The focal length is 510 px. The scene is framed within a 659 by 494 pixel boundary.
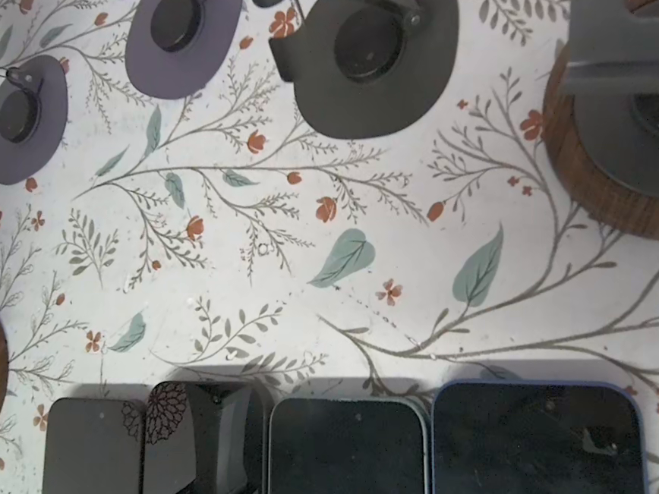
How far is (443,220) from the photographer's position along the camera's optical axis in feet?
0.709

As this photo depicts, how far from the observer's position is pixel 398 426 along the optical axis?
0.647ft

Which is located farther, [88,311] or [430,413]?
[88,311]

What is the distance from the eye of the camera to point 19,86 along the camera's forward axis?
0.357 meters

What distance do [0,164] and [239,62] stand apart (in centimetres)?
19.8

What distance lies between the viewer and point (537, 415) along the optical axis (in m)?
0.176

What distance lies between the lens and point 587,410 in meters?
0.169

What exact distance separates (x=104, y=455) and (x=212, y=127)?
17.1 centimetres

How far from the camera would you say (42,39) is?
370 mm

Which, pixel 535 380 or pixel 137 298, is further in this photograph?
pixel 137 298

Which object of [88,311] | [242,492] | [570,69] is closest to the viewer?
[570,69]

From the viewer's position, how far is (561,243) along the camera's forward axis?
0.636 feet

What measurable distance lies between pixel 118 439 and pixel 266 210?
133 millimetres

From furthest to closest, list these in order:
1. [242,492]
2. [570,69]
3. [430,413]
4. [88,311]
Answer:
1. [88,311]
2. [242,492]
3. [430,413]
4. [570,69]

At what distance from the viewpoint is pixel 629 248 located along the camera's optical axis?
18.3cm

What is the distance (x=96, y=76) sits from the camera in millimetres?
336

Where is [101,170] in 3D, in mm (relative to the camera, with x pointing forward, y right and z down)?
(318, -139, -43)

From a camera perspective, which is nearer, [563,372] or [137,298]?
[563,372]

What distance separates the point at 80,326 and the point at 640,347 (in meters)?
0.285

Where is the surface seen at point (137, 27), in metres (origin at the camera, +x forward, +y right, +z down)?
(0.327, -0.119, -0.125)

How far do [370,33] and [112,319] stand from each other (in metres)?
0.199

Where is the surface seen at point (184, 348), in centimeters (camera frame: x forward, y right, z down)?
(26.5, -7.5, 5.0)

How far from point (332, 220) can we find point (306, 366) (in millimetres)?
64
